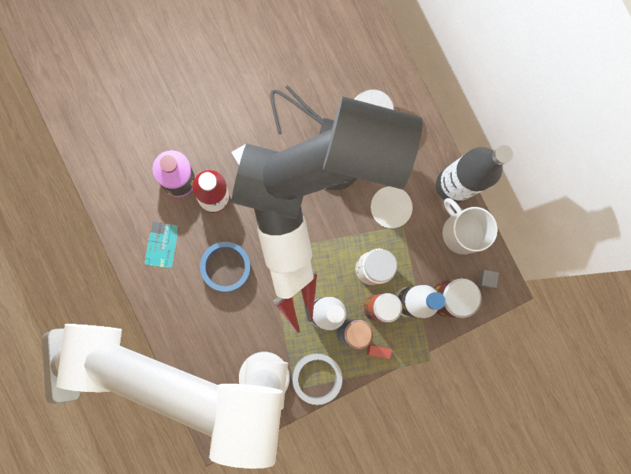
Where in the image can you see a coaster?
(391, 207)

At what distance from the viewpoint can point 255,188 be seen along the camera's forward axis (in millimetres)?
970

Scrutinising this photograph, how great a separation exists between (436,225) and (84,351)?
2.602ft

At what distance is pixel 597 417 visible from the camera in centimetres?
236.5

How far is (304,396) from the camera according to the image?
1386 millimetres

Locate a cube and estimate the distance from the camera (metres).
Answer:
(487, 279), 1.433 metres

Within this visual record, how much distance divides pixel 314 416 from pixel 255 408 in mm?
1560

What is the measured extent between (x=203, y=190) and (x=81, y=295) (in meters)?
1.16

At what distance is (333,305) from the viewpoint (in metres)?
1.20

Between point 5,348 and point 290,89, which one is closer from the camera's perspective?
point 290,89

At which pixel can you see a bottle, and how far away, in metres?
(210, 190), 1.268 metres

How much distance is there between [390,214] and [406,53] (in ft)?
1.13

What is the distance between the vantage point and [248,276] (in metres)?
1.39

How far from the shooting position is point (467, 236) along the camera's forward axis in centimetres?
146.5

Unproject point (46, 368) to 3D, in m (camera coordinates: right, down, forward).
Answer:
(-0.406, 0.198, 1.075)

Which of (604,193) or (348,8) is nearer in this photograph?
(604,193)

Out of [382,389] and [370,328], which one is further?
[382,389]

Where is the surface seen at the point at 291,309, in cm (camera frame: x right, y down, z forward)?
(-3.7, 11.2, 111.3)

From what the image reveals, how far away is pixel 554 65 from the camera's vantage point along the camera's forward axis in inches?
49.70

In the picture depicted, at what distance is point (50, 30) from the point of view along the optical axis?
4.721 ft
